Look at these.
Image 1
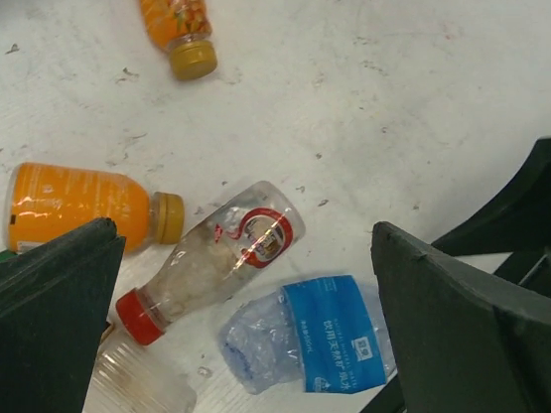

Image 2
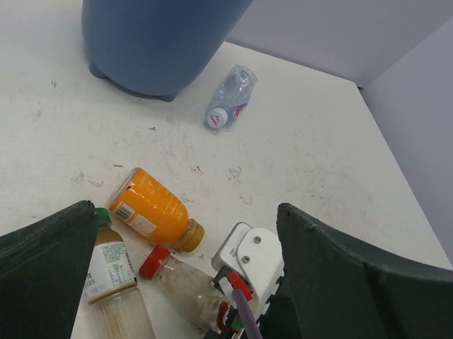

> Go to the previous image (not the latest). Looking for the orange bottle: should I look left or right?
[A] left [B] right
A
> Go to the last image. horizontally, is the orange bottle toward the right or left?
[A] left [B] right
A
